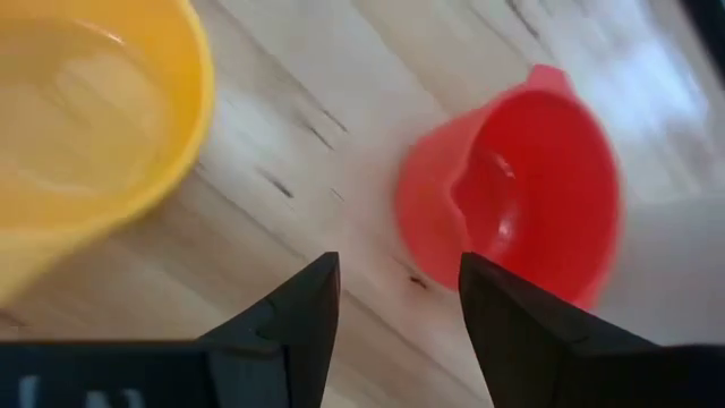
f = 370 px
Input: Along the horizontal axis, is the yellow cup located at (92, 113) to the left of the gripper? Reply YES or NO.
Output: YES
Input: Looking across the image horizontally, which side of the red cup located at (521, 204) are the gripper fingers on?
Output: left
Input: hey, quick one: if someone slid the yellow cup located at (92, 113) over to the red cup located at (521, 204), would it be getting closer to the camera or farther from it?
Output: farther
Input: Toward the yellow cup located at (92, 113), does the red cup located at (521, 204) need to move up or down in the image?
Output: up
